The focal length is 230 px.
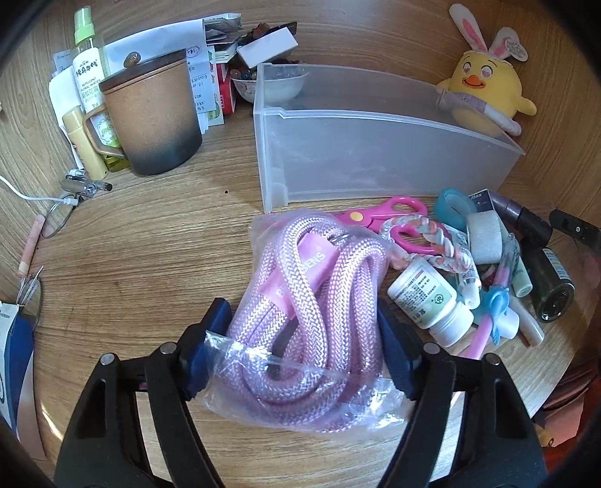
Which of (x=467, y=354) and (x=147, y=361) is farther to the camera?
(x=467, y=354)

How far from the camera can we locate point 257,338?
0.302ft

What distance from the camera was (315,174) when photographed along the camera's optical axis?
0.491 feet

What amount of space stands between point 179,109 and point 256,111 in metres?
0.117

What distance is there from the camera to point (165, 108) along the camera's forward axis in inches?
5.82

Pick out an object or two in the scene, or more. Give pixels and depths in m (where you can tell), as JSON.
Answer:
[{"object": "brown mug", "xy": [150, 120], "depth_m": 0.147}, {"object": "clear plastic bag", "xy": [304, 323]}, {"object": "translucent plastic bin", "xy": [376, 150], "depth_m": 0.136}]

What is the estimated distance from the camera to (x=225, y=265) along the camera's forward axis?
0.456 feet

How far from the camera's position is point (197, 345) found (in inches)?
2.98

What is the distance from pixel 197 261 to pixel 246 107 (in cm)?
25.2

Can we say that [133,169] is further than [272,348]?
Yes

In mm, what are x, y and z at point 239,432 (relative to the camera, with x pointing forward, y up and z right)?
(83, -95, -30)

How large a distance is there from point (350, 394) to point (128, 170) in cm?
28.9

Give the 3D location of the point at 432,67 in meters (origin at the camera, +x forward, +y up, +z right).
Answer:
(0.298, 0.345, 0.260)

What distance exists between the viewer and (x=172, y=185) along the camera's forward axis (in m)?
0.184

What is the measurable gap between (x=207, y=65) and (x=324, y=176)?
0.197 m

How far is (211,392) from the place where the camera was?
0.264ft

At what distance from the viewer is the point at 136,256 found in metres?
0.139

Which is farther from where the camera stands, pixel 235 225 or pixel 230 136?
pixel 230 136
